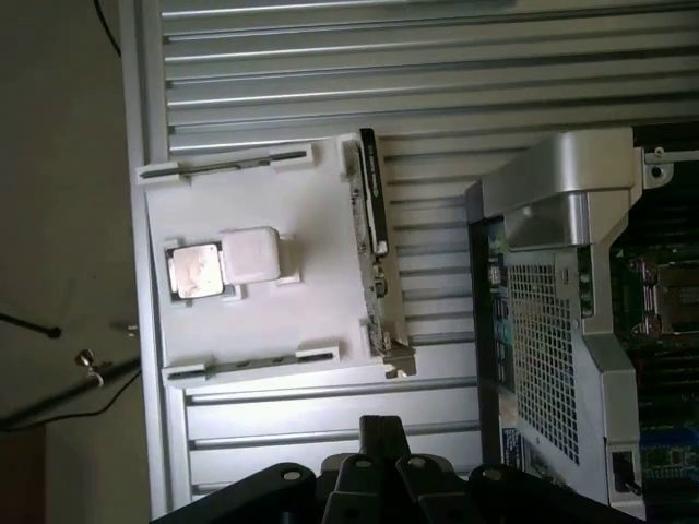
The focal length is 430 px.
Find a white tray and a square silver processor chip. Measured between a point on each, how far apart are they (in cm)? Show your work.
White tray: pixel (318, 197), depth ≈ 36.6 cm
Square silver processor chip: pixel (197, 271), depth ≈ 35.4 cm
Difference across the image ≈ 11.7 cm
Depth difference = 36.6 − 35.4 = 1.2 cm
Distance = √(difference across the image² + depth difference²) = √(11.7² + 1.2²) = 11.8 cm
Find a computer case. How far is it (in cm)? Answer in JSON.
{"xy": [545, 197], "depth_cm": 22.5}
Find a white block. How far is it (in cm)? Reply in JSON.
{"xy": [257, 257], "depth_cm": 22.5}
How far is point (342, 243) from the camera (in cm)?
36.6
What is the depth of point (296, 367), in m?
0.349
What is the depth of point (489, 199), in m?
0.308
